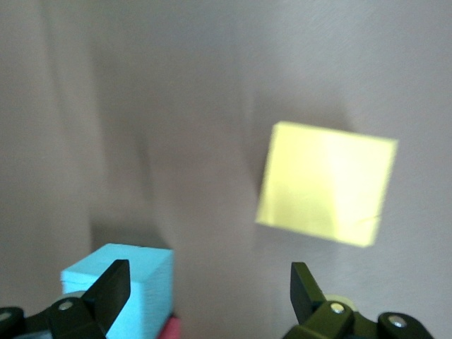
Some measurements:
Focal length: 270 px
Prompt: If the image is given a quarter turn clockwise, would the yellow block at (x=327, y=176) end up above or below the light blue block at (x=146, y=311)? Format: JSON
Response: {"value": "below"}

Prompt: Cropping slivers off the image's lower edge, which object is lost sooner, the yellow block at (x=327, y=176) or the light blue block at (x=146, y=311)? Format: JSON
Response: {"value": "the light blue block"}

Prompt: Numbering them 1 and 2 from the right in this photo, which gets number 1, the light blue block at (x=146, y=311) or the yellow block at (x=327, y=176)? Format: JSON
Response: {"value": "the yellow block"}

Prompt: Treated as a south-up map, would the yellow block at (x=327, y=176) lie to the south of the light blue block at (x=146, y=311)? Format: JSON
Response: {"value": "yes"}

